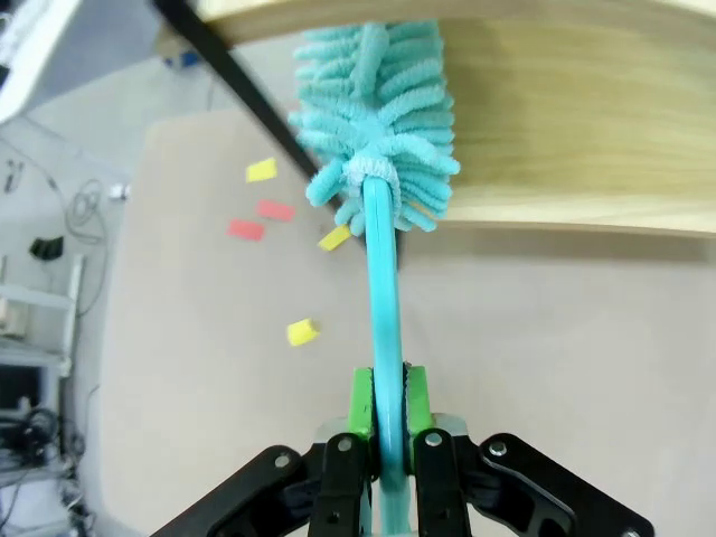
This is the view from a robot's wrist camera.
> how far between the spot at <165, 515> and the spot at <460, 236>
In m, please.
0.505
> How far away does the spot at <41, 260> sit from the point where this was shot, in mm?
1775
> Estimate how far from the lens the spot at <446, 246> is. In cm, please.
41.1
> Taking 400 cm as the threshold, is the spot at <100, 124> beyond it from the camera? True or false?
false
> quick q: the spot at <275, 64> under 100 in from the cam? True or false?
true
